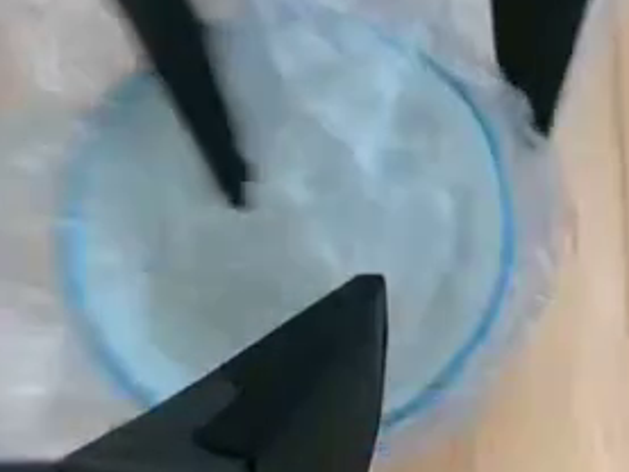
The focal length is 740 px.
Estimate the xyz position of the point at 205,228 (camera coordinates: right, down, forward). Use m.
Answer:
(-0.020, -0.002, 0.149)

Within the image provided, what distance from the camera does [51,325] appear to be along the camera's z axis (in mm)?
248

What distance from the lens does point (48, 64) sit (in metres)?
0.26

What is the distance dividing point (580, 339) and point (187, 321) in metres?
0.15

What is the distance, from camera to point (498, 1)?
0.14m

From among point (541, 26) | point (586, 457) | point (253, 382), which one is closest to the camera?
point (253, 382)

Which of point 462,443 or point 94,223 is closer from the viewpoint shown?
point 94,223

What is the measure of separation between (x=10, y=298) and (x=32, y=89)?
0.219 ft

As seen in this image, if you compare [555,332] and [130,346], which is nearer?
[130,346]

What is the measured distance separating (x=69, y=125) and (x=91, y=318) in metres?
0.13

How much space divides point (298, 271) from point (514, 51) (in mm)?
63

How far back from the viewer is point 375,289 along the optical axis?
0.334ft

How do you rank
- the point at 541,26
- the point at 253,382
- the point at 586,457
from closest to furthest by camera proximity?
the point at 253,382, the point at 541,26, the point at 586,457

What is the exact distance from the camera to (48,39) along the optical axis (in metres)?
0.26

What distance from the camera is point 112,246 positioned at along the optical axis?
147 millimetres

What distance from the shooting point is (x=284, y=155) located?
0.499 feet

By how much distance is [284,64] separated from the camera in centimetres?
15.4

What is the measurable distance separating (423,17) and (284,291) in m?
0.15

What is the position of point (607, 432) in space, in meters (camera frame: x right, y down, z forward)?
(0.099, 0.067, 0.240)

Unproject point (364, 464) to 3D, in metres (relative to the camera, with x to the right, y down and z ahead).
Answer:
(0.007, 0.029, 0.096)

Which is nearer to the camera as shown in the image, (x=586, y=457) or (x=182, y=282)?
(x=182, y=282)

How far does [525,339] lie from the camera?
0.802 feet
